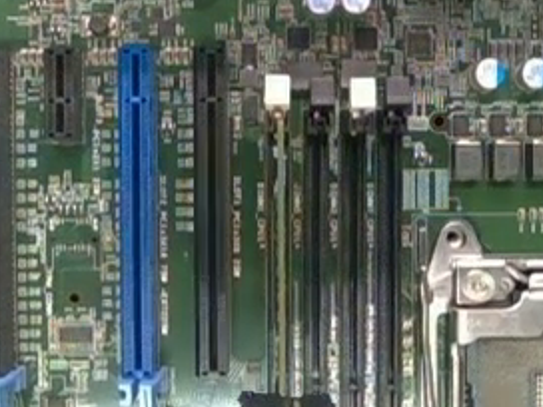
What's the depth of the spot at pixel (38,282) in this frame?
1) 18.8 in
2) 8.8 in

2

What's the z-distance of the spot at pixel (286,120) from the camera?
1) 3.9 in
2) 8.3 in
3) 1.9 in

2

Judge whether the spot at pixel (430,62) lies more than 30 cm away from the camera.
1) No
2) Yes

1

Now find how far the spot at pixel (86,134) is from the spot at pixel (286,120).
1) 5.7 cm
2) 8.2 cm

1

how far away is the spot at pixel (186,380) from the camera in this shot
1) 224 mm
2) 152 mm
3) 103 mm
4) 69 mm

1

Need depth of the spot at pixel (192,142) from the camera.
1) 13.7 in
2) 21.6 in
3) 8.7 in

3

